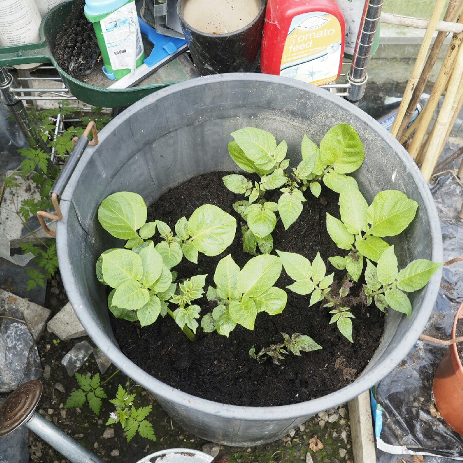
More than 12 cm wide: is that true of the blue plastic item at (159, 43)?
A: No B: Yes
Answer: A
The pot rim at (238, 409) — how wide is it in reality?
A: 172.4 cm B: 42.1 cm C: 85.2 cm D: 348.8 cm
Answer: B
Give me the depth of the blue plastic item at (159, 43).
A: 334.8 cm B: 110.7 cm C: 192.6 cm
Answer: B
